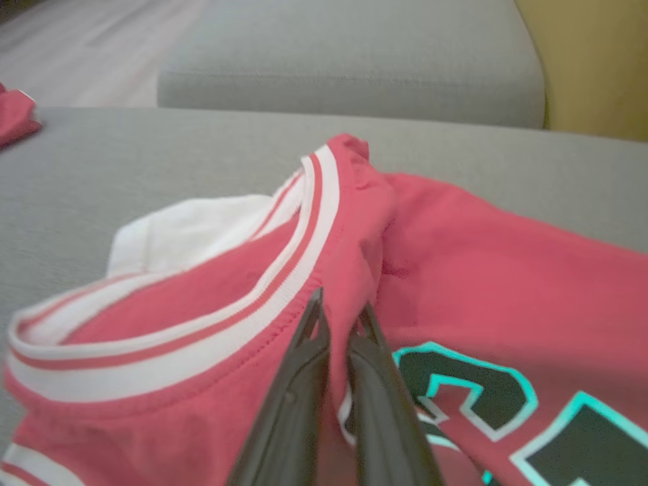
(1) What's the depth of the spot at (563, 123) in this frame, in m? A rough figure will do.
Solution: Approx. 0.42 meters
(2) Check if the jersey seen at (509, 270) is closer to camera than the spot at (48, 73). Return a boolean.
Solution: True
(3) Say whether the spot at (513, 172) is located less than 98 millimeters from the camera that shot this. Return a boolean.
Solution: False
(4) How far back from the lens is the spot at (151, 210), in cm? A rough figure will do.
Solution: Approx. 23 centimeters
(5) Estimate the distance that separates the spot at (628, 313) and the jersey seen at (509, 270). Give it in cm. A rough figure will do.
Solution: Approx. 5 centimeters
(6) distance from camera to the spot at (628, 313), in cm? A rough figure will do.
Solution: Approx. 14 centimeters
